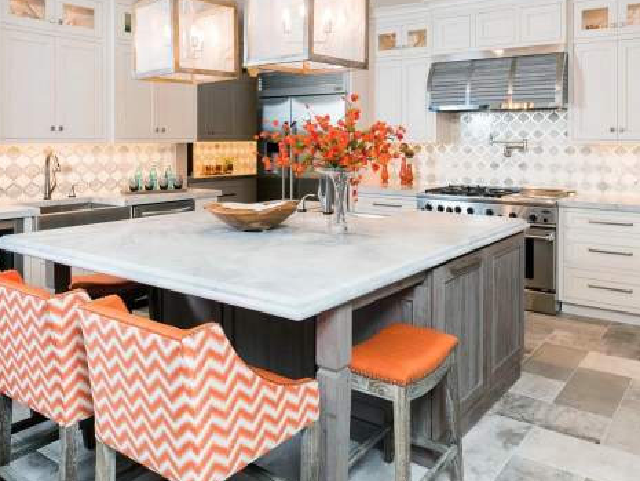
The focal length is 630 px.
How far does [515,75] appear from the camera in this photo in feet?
17.2

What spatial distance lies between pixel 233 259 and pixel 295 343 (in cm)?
67

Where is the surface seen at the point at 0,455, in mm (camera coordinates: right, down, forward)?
(-1146, 770, 2343)

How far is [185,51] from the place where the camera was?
120 inches

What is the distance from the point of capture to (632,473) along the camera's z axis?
8.62ft

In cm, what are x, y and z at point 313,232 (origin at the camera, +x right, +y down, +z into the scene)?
(-3, -4, 304)

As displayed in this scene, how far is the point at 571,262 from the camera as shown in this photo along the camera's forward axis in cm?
491

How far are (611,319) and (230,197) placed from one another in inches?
158

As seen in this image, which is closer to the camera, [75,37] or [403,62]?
[75,37]

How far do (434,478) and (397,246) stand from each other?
912mm

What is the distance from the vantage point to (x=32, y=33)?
485 cm

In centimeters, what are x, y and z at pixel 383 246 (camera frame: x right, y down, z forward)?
(27, 2, 264)

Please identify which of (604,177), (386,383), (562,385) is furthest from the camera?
(604,177)

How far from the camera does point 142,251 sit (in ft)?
8.32

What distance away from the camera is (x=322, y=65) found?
280cm

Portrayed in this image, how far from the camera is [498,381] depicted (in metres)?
3.33

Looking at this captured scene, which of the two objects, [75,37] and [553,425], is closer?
[553,425]

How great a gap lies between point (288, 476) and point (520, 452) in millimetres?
1042

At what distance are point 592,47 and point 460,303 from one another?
3.27 meters

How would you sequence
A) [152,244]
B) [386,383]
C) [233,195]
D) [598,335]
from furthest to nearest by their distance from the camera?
[233,195] → [598,335] → [152,244] → [386,383]

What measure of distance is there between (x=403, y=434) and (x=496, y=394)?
139cm

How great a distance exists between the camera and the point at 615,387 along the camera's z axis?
3531 mm

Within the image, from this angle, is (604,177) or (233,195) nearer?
(604,177)
